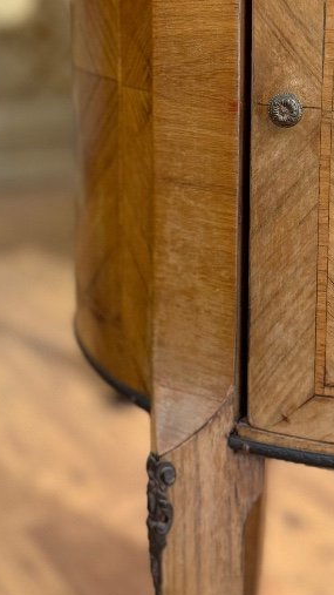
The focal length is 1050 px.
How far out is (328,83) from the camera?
559 mm

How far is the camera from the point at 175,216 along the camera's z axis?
2.05 ft

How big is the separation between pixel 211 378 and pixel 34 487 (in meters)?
0.92

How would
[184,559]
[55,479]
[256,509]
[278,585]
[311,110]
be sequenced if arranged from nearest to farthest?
[311,110] < [184,559] < [256,509] < [278,585] < [55,479]

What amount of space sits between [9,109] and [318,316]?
2343mm

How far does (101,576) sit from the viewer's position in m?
1.31

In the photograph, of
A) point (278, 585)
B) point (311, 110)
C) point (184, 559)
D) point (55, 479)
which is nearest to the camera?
point (311, 110)

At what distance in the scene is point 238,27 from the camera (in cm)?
57

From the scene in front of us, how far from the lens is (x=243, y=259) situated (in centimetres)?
62

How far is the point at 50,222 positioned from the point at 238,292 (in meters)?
2.02

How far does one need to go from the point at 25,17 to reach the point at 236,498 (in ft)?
7.56

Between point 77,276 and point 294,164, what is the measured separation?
0.86ft

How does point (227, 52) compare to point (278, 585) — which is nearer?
point (227, 52)

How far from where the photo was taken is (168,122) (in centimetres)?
61

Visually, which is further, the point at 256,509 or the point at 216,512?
the point at 256,509

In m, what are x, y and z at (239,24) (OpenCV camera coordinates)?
(0.04, -0.15, 0.57)

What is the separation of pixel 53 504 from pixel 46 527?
59mm

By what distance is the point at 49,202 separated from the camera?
277 cm

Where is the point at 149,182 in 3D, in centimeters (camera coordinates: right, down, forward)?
(-1, -7, 65)

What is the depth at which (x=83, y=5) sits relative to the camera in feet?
2.32

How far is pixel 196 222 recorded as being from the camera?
0.62m

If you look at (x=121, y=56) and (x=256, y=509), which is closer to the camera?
(x=121, y=56)

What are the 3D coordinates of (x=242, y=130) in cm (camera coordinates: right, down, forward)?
(4, -9, 59)
